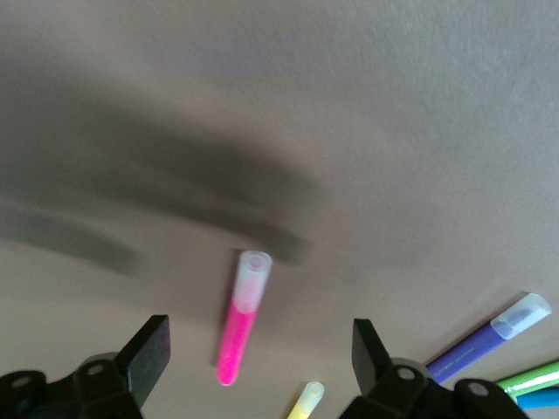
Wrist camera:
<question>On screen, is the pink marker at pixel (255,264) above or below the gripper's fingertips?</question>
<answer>Above</answer>
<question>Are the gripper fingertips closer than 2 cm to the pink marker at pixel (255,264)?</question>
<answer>No</answer>
